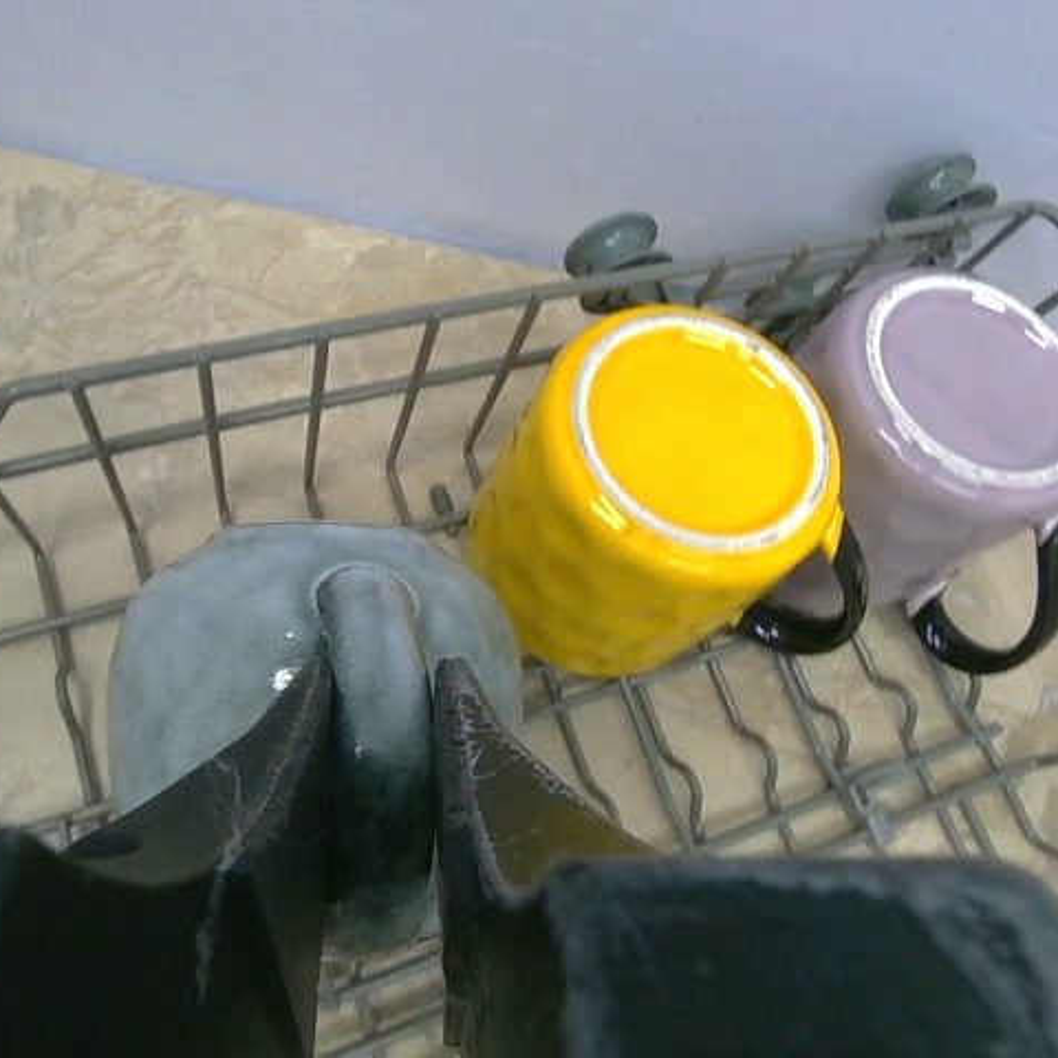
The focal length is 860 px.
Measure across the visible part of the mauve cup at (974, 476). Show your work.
Physical span ~ 12.2 cm
Endpoints: (911, 272), (1030, 654)
Apparent span = sqrt((1030 - 911)**2 + (654 - 272)**2) = 400 px
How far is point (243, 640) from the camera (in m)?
0.15
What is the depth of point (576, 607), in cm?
23.7
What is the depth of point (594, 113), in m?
0.28
